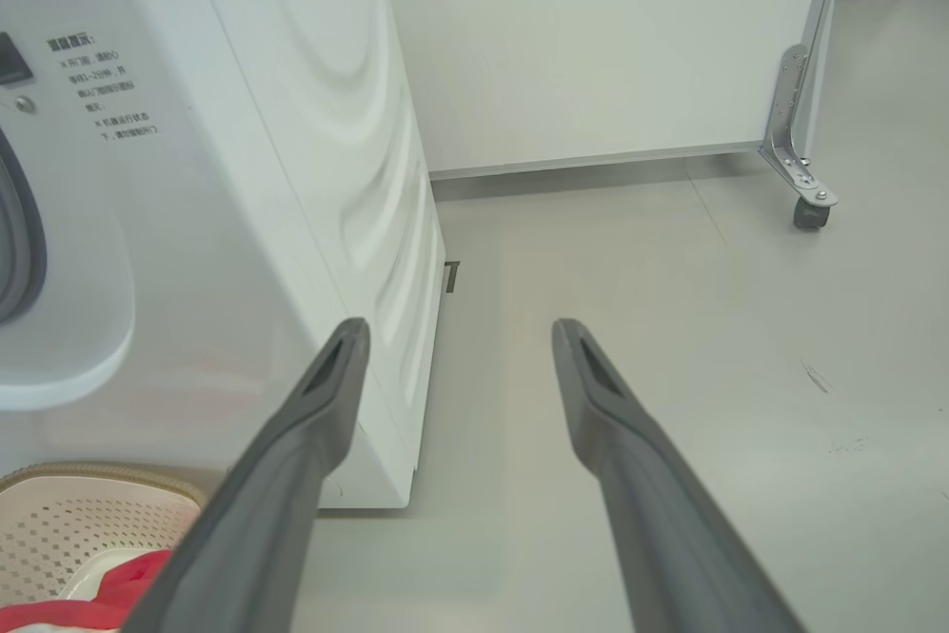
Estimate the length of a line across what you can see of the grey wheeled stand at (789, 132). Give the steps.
Physical span: about 26.4 cm
Edge pixels: (778, 72), (808, 228)
Span in pixels = sqrt((808 - 778)^2 + (228 - 72)^2) = 159 px
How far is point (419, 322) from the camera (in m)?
0.626
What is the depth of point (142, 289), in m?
0.290
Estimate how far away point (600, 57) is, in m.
0.750
